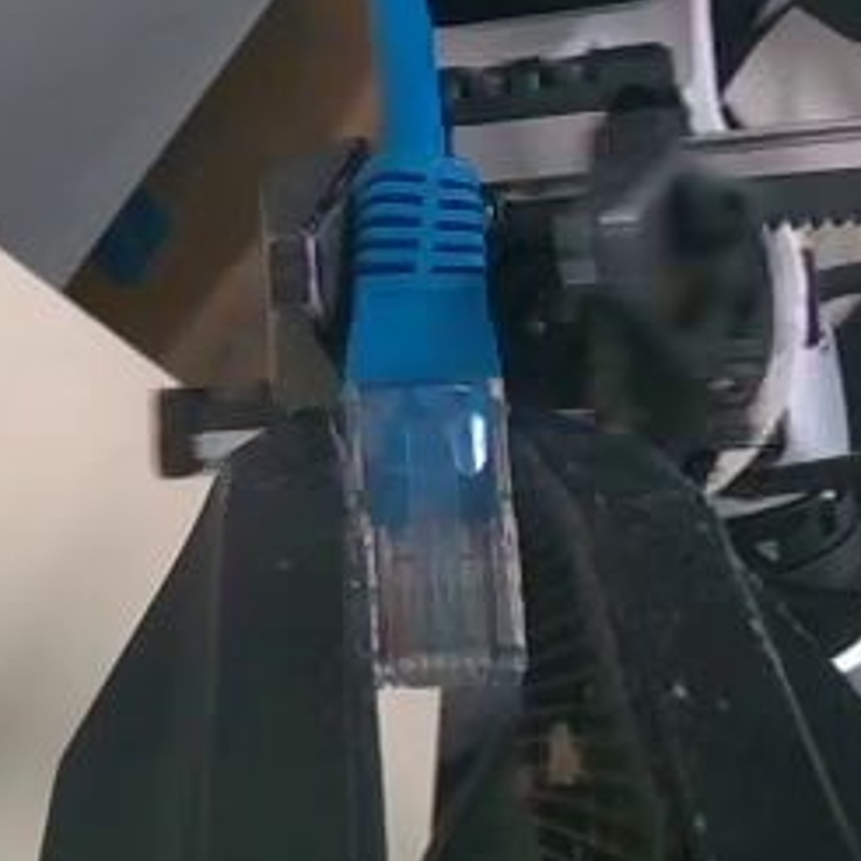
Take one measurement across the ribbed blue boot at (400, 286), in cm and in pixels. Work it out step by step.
Physical span ≈ 1.1 cm
Edges: (344, 292), (484, 279)
Apparent span = √((484 − 344)² + (292 − 279)²) = 141 px
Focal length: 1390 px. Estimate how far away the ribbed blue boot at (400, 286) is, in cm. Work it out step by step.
Depth = focal length × physical span / apparent span = 1390 × 1.1 / 141 = 10.8 cm
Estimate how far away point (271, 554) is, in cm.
7.5
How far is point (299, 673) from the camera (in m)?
0.067
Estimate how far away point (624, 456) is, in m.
0.088
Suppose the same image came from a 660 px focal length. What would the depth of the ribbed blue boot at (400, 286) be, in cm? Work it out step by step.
Depth = focal length × physical span / apparent span = 660 × 1.1 / 141 = 5.1 cm
